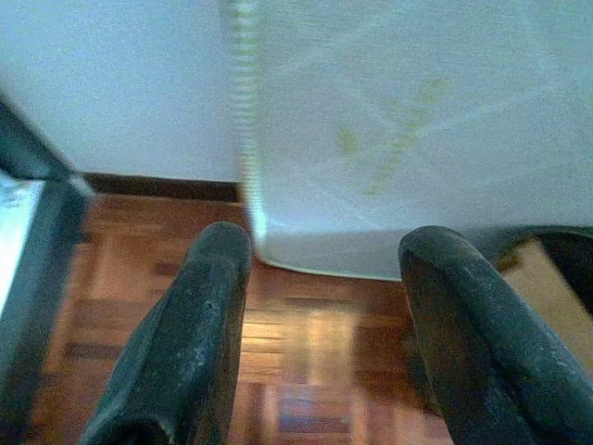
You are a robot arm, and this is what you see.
I'd like the distance from the camera to the point at (276, 207). 17.3 inches
Seen from the camera, which is farther off, the point at (49, 301) or the point at (556, 272)? the point at (49, 301)
how far the point at (52, 309) from the point at (94, 100) 15.6 inches
which one is more distant the point at (94, 100) or the point at (91, 235) the point at (91, 235)
What depth does the camera see the point at (52, 309) at? 26.2 inches
What distance separates the point at (170, 74) from the point at (276, 207)? 7.7 inches
Can you tell how far the point at (170, 74) is from the camera? 17.1 inches
Please estimate how far the point at (556, 272) lies from the point at (49, 301). 31.7 inches
